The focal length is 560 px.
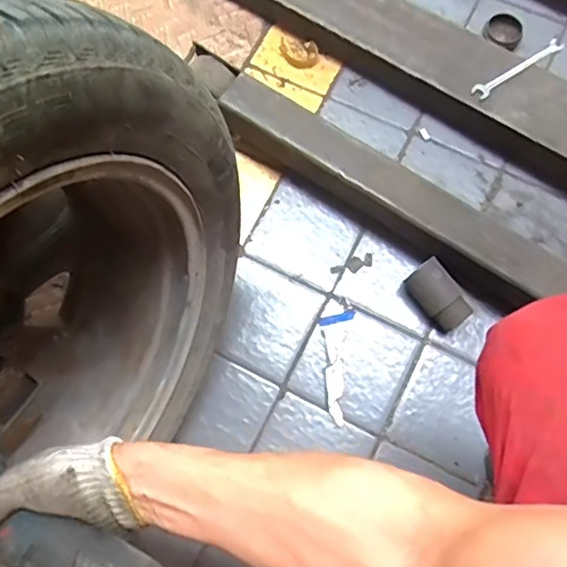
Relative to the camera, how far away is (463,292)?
2.721ft

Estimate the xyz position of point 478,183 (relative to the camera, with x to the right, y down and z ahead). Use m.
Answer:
(0.312, -0.160, 0.901)

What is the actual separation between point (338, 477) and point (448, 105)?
0.70m

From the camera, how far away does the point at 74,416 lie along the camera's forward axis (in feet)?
2.23

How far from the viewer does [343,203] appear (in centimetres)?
87.0

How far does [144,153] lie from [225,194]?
0.496ft

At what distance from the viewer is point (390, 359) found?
820mm

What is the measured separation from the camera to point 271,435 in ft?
2.63

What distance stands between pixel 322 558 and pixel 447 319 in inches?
19.81

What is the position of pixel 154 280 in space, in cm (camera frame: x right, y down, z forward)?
(-15.1, -0.3, 65.7)

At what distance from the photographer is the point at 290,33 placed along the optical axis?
0.98m

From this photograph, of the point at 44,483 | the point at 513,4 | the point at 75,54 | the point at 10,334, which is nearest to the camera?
the point at 75,54

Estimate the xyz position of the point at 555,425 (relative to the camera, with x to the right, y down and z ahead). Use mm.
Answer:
(189, 99, 390)

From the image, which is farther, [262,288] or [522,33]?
[522,33]

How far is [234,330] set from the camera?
0.85m

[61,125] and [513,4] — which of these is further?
[513,4]

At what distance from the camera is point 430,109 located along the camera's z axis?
917 millimetres

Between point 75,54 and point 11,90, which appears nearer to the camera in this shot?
point 11,90

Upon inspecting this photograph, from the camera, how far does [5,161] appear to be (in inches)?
12.50

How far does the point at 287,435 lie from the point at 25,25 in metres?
0.62

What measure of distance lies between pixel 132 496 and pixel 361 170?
1.775 ft

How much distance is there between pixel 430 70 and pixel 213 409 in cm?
61.3

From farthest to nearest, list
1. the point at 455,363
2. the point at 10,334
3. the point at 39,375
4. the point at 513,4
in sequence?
the point at 513,4 > the point at 455,363 > the point at 39,375 > the point at 10,334
